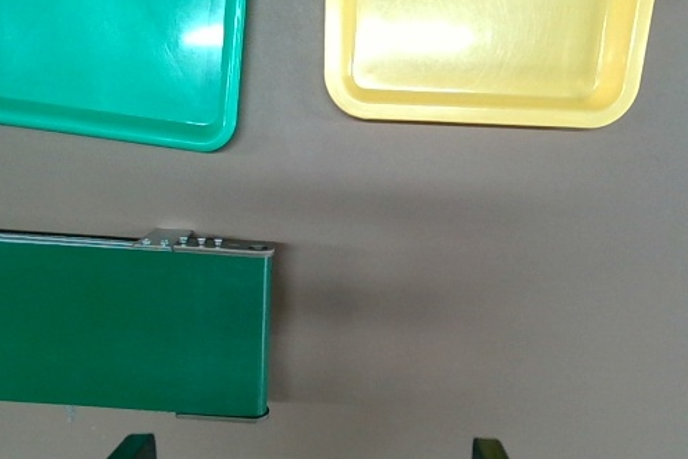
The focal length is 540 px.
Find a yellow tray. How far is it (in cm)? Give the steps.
Location: (463, 21)
Opposite edges: (326, 24), (648, 24)
Size in the image = 648 - 326 = 322 px
Real size ~ 26.4 cm
Distance from the camera = focal length * real size / size in the image = 540 * 26.4 / 322 = 44.3 cm
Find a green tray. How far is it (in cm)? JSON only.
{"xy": [99, 28], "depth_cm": 46.0}
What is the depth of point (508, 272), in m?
0.518
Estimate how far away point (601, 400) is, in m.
0.554
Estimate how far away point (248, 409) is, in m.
0.481
